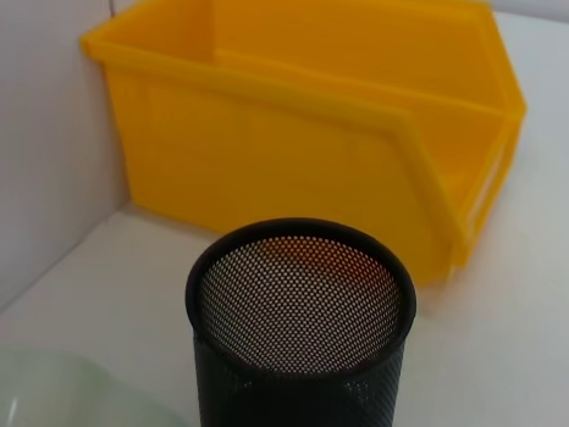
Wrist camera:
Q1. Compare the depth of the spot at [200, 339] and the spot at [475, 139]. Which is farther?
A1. the spot at [475, 139]

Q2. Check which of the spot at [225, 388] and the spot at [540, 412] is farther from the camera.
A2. the spot at [540, 412]

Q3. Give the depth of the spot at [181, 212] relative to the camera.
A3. 45.2 centimetres

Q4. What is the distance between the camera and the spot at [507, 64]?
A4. 44.3 centimetres

